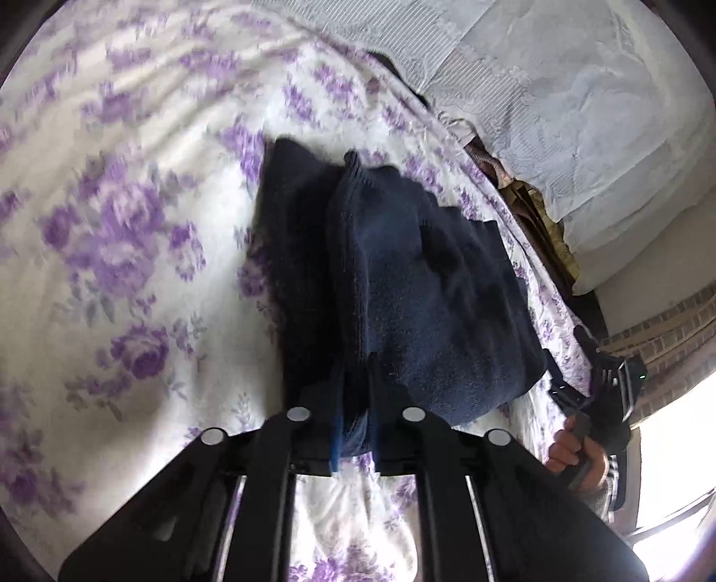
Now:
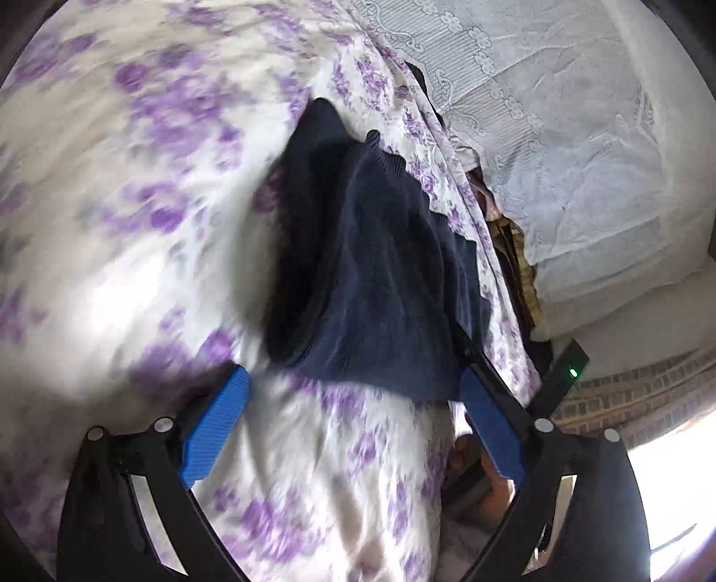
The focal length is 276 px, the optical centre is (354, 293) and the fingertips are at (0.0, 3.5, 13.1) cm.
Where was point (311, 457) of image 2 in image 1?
[363, 515]
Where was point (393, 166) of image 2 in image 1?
[386, 181]
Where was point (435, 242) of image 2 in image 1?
[454, 249]
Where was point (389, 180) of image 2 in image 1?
[386, 199]
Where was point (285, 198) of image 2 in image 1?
[273, 270]
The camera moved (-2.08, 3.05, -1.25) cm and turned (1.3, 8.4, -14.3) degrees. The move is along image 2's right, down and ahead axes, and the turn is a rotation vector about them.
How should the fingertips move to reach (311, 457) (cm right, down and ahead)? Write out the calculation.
Same point in image 1: (363, 515)
Lens distortion: too large to triangulate
Estimated depth ~ 11.2 cm
Right of the camera ~ -2.0 cm
Down from the camera ~ 7.7 cm
Offset = (right, down, depth) - fingertips = (-2.0, 7.7, 11.2) - (0.0, 3.5, 13.1) = (-2.0, 4.2, -1.9) cm
Between the fingers? no
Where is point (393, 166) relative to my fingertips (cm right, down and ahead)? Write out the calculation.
Same point in image 1: (386, 181)
Lens distortion: too large to triangulate
Estimated depth ~ 22.6 cm
Right of the camera ~ 3.5 cm
Down from the camera ~ -11.3 cm
Offset = (right, down, depth) - fingertips = (3.5, -11.3, 22.6) - (0.0, 3.5, 13.1) = (3.5, -14.8, 9.5) cm
Between the fingers? no
